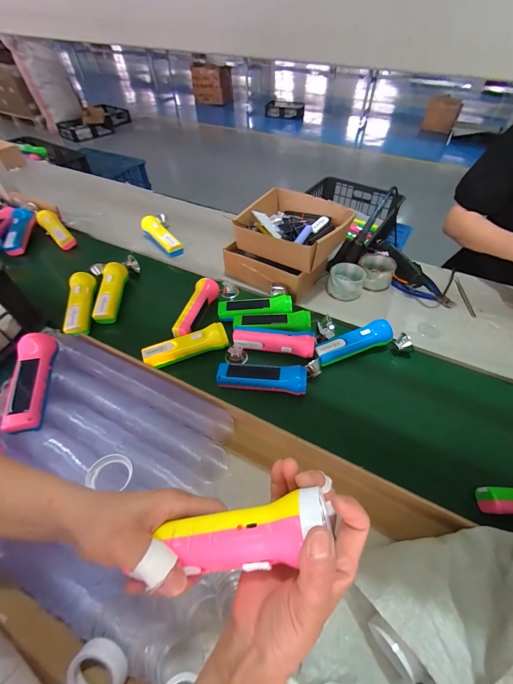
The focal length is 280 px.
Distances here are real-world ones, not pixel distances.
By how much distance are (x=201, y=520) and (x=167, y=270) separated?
0.68 m

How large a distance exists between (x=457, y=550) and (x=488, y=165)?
0.88 metres

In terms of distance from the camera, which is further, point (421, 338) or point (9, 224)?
point (9, 224)

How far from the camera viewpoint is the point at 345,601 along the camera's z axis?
1.016 feet

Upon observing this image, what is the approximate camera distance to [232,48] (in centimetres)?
14.5

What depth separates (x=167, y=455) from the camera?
16.34 inches

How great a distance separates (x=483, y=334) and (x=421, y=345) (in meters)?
0.15

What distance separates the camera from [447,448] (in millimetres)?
434

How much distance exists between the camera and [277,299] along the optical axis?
0.62 meters

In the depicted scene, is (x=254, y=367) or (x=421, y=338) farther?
(x=421, y=338)

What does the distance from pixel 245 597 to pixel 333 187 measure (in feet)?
5.54

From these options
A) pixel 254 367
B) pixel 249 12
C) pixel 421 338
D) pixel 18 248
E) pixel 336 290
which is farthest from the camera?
pixel 18 248

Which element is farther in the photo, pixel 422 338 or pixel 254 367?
pixel 422 338

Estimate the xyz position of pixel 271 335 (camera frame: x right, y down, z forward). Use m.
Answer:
(0.030, -0.011, 0.543)

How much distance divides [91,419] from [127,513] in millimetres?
263

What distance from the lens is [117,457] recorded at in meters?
0.39

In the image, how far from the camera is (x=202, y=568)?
0.21m

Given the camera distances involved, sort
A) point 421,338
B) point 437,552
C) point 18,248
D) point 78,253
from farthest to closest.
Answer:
1. point 78,253
2. point 18,248
3. point 421,338
4. point 437,552

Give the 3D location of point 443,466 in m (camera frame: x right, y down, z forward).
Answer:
(0.292, 0.194, 0.421)

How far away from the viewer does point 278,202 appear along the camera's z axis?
74.9cm

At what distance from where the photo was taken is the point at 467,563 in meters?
0.29

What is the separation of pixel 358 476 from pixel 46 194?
4.733 feet

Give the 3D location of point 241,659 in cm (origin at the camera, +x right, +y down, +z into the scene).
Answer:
(-1.0, 22.0, 18.6)
